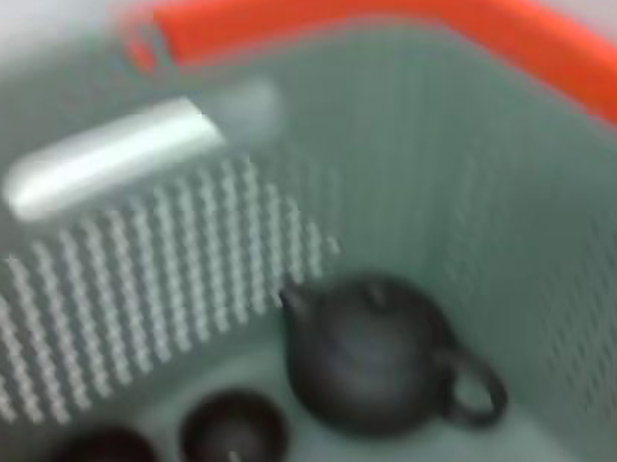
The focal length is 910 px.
the black teapot at pixel (378, 354) grip opening = 8.4 cm.
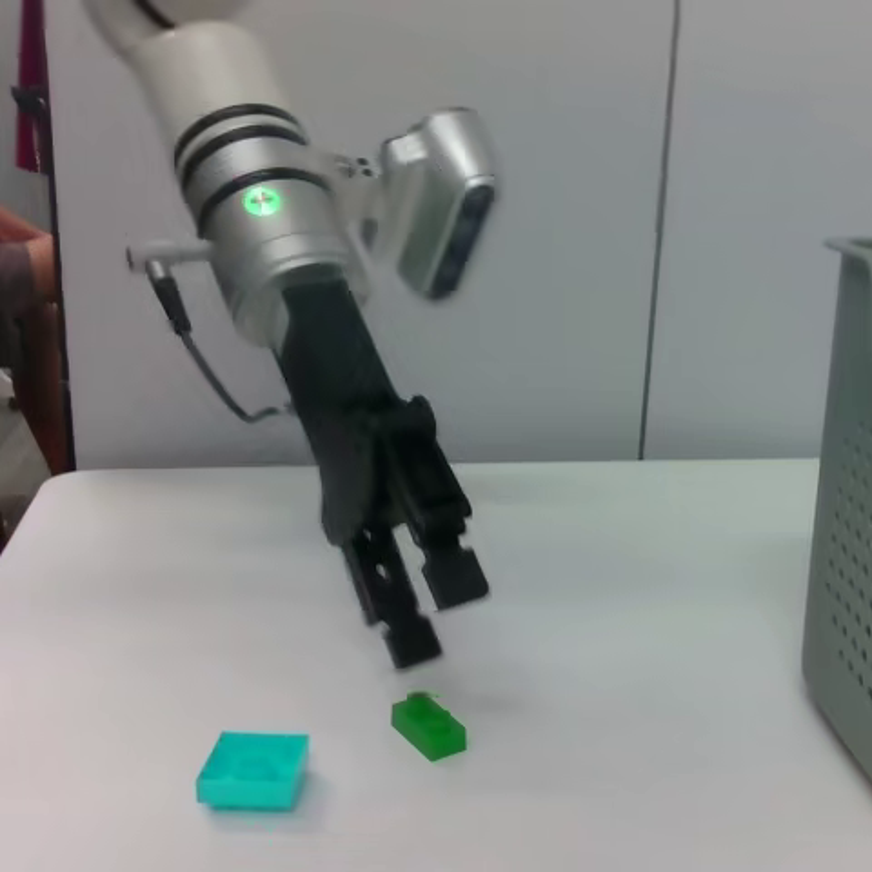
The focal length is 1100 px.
the green block at pixel (429, 722) grip opening = 2.0 cm.
